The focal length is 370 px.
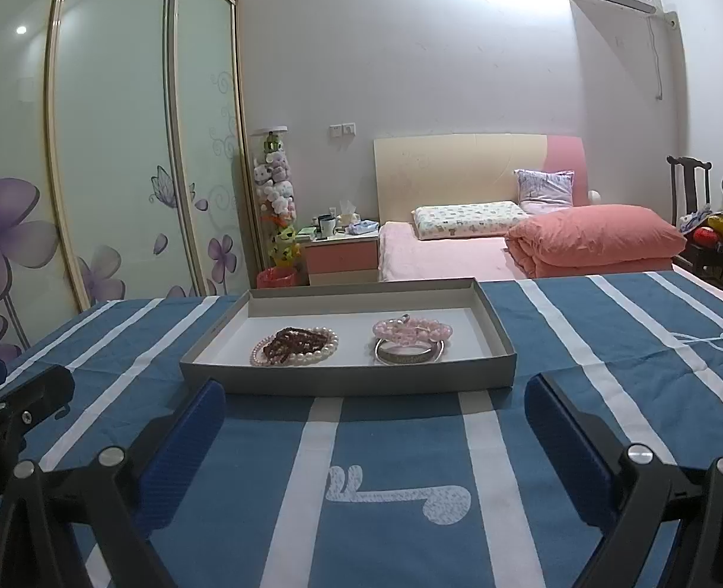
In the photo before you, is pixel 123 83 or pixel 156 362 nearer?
pixel 156 362

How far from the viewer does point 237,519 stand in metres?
0.199

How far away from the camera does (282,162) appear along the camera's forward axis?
2.116 metres

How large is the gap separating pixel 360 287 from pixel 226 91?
2115 mm

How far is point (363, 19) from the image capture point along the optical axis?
1912mm

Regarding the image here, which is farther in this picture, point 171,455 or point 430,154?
point 430,154

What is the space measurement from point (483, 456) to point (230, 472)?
188 mm

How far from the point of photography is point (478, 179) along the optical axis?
2169 millimetres

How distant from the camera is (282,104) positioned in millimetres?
2154

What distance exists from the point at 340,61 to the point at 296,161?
0.741m

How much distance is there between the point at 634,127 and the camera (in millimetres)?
1975

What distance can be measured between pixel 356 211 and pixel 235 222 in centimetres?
79.3

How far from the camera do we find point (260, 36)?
1.981 metres

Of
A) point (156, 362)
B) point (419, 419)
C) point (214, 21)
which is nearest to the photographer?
point (419, 419)

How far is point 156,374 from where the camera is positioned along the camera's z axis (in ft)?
1.231

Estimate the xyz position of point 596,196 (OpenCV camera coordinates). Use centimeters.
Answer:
(162.8, -66.3, 208.8)

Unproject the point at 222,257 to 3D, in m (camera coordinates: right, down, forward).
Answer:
(-0.788, -0.203, 1.962)

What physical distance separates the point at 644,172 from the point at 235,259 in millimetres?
3046

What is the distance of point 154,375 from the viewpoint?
0.371 meters

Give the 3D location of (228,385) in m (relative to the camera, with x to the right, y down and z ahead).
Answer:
(-0.130, 0.089, 0.331)

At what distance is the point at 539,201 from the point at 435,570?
7.524 feet

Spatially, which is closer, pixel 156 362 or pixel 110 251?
pixel 156 362

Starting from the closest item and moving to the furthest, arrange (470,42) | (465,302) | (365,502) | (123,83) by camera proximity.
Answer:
(365,502), (465,302), (123,83), (470,42)
